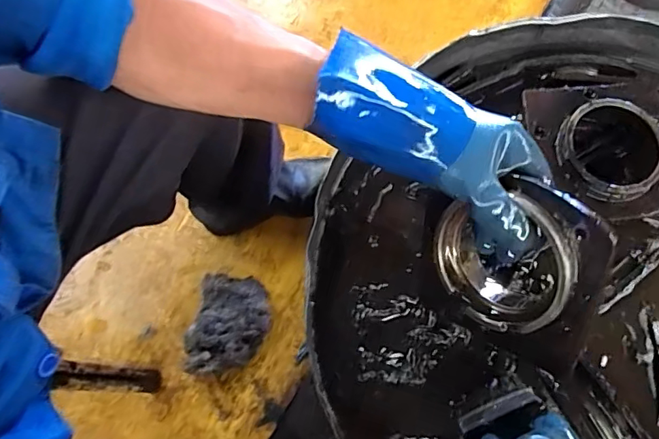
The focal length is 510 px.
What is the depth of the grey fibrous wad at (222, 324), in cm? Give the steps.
Edges: (220, 273), (220, 374)
Actual size ≈ 16.9 cm
Size in pixels = 374 - 273 = 101 px
Depth = focal length * actual size / size in pixels = 510 * 16.9 / 101 = 85.3 cm
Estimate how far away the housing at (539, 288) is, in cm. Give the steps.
Edges: (438, 220), (596, 308)
Actual size ≈ 14.7 cm
Size in pixels = sqrt((596 - 438)^2 + (308 - 220)^2) = 181 px
Depth = focal length * actual size / size in pixels = 510 * 14.7 / 181 = 41.4 cm
